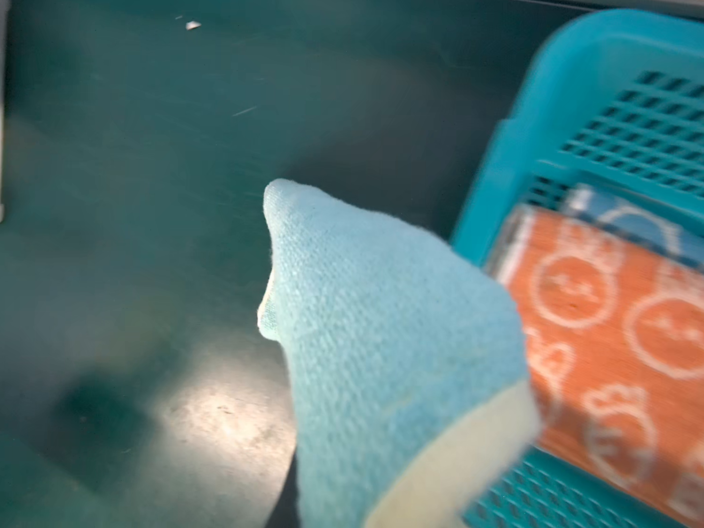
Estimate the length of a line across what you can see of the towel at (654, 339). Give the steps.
Real size ≈ 13.4 cm
Endpoints: (596, 475), (686, 267)
Apparent size = √((686 - 596)² + (475 - 267)²) = 227 px
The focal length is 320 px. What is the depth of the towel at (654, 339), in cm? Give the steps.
Distance = focal length · real size / apparent size = 320 · 13.4 / 227 = 18.9 cm
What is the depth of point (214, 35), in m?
0.311
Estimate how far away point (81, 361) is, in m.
0.324
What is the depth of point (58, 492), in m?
0.322
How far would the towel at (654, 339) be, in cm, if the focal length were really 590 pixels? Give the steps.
Distance = focal length · real size / apparent size = 590 · 13.4 / 227 = 34.8 cm
